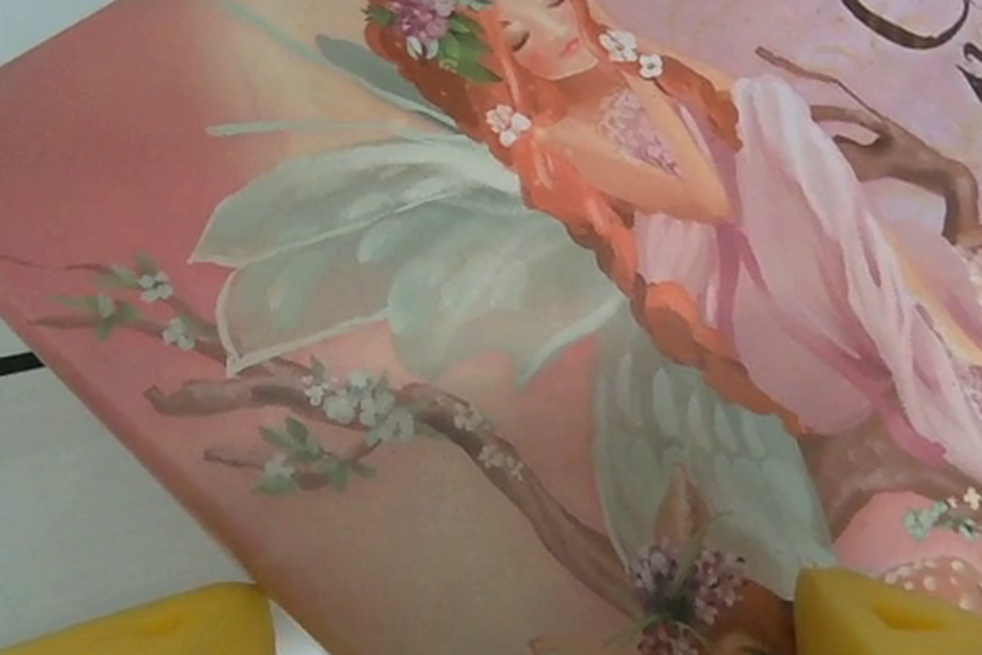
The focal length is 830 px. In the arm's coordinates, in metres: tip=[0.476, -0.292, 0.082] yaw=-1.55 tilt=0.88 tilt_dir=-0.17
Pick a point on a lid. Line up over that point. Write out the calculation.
Lid: pixel (477, 334)
Going straight down, the gripper lands at: (524, 619)
Error right in the picture ≈ -0.008 m
Error up in the picture ≈ 0.030 m
Picture right, in the arm's axes = (cos(yaw), sin(yaw)) = (cos(-1.55), sin(-1.55)) = (0.021, -1.000)
Picture up, in the arm's axes = (-sin(yaw), cos(yaw)) = (1.000, 0.021)
Move = error right × picture right + error up × picture up = -0.008 × (0.021, -1.000) + 0.030 × (1.000, 0.021) = (0.030, 0.009) m
New position = tip + move = (0.476, -0.292) + (0.030, 0.009) = (0.506, -0.283) m
Distance to move = √(0.030² + 0.009²) = 0.031 m
Already lined up (within 0.02 m)? 0.031 ≥ 0.02, so no
